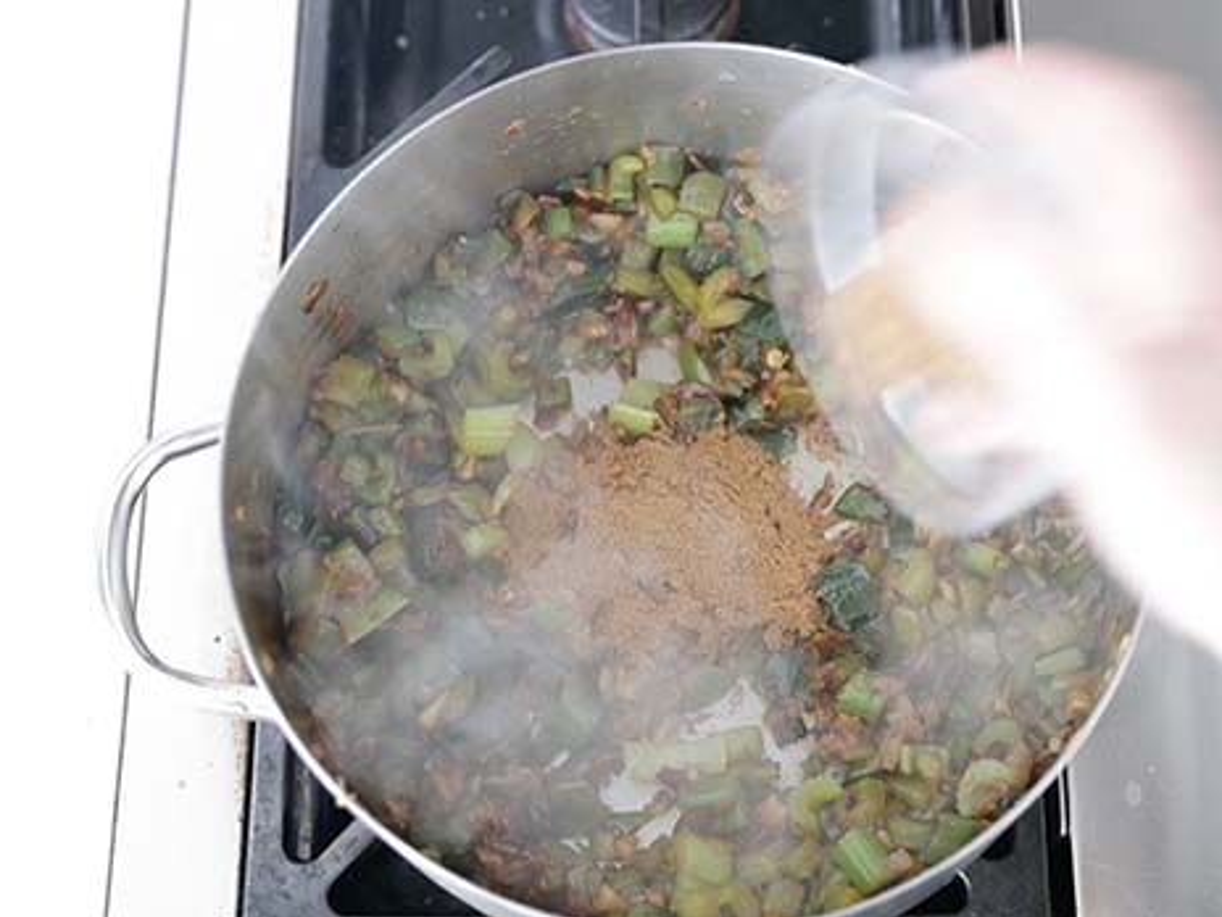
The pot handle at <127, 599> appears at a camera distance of 33.7 inches.
